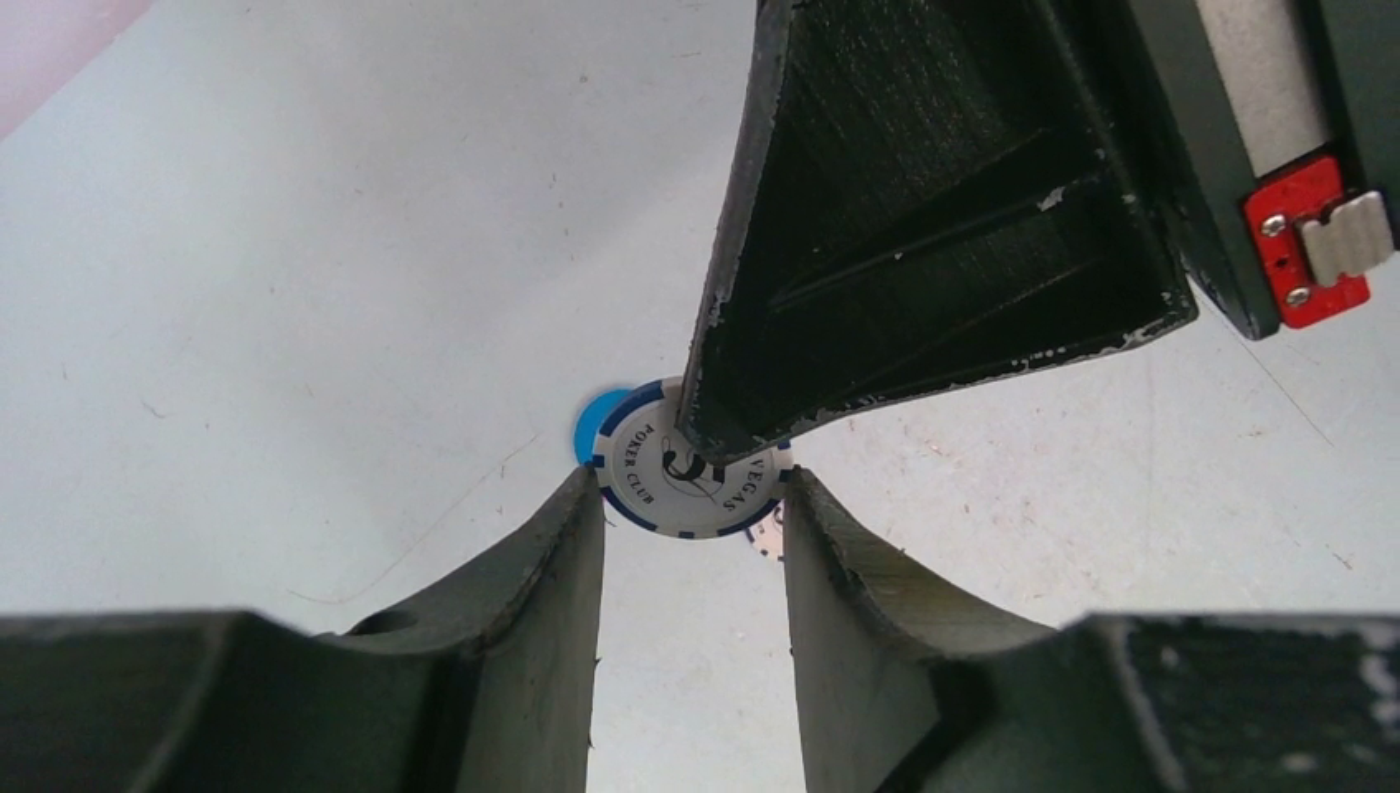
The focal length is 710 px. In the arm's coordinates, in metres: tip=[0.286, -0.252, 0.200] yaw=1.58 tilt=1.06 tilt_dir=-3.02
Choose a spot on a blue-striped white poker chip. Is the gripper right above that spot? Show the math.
Blue-striped white poker chip: pixel (687, 499)
Where the gripper would land: (696, 483)
Offset right in the picture ≈ -0.001 m
Offset up in the picture ≈ -0.004 m
Picture right, in the arm's axes = (cos(yaw), sin(yaw)) = (cos(1.58), sin(1.58)) = (-0.009, 1.000)
Picture up, in the arm's axes = (-sin(yaw), cos(yaw)) = (-1.000, -0.009)
Move = offset right × picture right + offset up × picture up = -0.001 × (-0.009, 1.000) + (-0.004) × (-1.000, -0.009) = (0.004, -0.001) m
New position = tip + move = (0.286, -0.252) + (0.004, -0.001) = (0.290, -0.253) m
Distance to move = √(0.004² + (-0.001)²) = 0.004 m
Lined up (within 0.02 m)? 0.004 < 0.02, so yes
